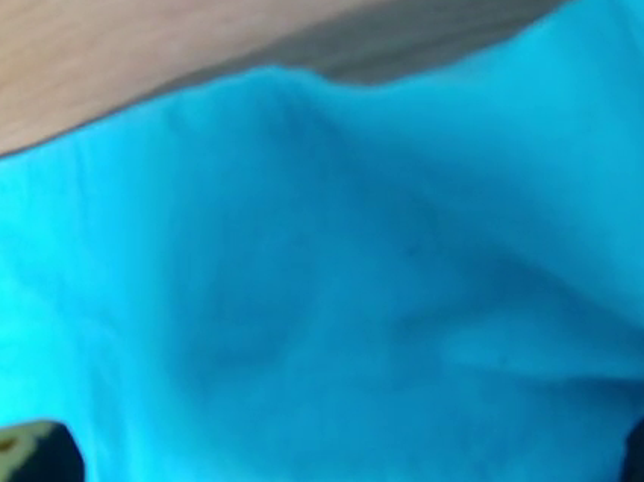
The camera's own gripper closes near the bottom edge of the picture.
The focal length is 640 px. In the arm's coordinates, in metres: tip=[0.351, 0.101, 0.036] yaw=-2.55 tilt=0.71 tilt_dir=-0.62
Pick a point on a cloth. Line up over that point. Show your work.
Cloth: at (349, 338)
Spot straight below the gripper: (402, 432)
Gap right in the picture ≈ -0.011 m
Gap up in the picture ≈ 0.018 m
Picture right, in the arm's axes = (cos(yaw), sin(yaw)) = (cos(-2.55), sin(-2.55)) = (-0.830, -0.558)
Picture up, in the arm's axes = (-sin(yaw), cos(yaw)) = (0.558, -0.830)
Move = gap right · picture right + gap up · picture up = -0.011 · (-0.830, -0.558) + 0.018 · (0.558, -0.830) = (0.019, -0.009) m
Goal = tip + move = (0.351, 0.101) + (0.019, -0.009) = (0.370, 0.092) m
Distance to move = √(0.019² + (-0.009)²) = 0.021 m
Already lined up (within 0.02 m)? 0.021 ≥ 0.02, so no
